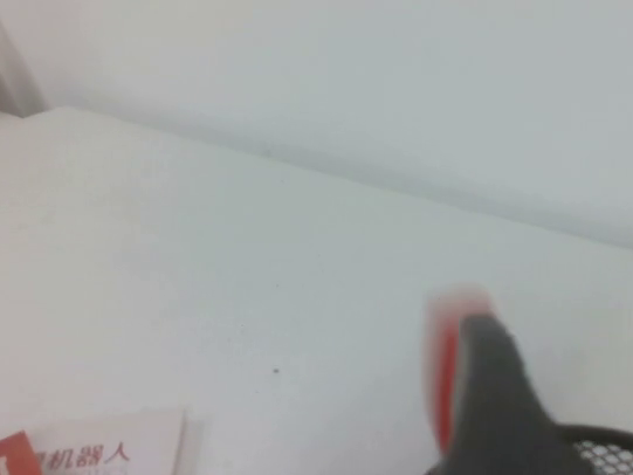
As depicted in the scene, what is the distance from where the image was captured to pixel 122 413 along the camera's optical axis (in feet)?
1.207

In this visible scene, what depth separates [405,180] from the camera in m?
0.592

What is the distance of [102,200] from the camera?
646mm

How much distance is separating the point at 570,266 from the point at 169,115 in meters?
0.453

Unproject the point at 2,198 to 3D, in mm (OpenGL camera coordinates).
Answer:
(-297, 37, -676)

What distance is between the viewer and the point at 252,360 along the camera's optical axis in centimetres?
39.9

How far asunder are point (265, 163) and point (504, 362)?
2.018ft

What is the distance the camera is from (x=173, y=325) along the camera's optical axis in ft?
1.442

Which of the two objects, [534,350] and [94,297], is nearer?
[534,350]

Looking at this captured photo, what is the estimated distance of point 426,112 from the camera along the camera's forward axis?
1.767 feet

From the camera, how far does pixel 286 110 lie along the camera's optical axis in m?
0.638

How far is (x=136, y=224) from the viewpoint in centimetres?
59.2

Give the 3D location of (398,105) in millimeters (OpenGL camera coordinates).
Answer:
(64, 103, -552)

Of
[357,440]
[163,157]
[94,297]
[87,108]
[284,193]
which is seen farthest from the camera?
[87,108]

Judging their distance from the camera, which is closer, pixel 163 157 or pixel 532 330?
pixel 532 330

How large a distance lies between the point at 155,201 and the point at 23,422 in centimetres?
28.8

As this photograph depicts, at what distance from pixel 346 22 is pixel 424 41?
6.8 centimetres
